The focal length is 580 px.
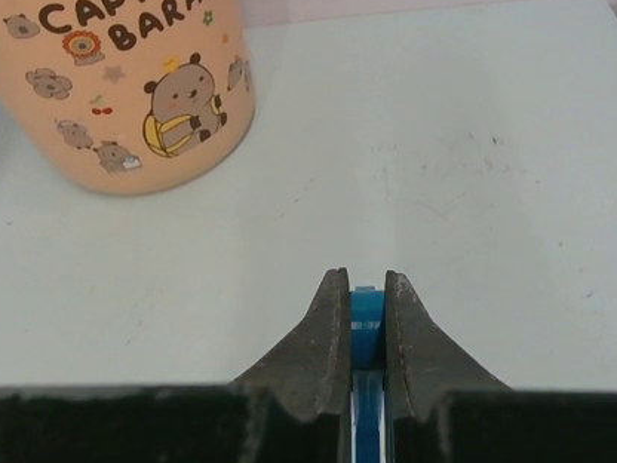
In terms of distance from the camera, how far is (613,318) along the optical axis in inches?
15.15

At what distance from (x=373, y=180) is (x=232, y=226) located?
0.126 meters

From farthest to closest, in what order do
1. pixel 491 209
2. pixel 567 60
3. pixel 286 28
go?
pixel 286 28, pixel 567 60, pixel 491 209

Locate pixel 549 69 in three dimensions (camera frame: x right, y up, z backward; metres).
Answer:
(0.244, 0.165, -0.561)

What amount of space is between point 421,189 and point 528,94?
0.162m

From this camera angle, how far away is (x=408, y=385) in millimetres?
78

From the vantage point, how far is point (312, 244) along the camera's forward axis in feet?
1.544

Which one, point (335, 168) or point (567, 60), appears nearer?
point (335, 168)

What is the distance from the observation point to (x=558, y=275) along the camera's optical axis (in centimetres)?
41.3

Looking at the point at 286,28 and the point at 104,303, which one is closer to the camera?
the point at 104,303

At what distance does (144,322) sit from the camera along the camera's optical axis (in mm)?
452

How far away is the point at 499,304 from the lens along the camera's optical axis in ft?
1.336

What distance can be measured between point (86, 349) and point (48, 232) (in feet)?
0.444

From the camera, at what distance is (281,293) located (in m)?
0.447

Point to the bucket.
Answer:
[89, 52]

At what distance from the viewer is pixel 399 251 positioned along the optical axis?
0.452 m

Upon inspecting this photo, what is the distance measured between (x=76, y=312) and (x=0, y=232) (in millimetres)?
131

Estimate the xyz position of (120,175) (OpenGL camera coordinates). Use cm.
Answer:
(-15.6, 4.7, -50.6)
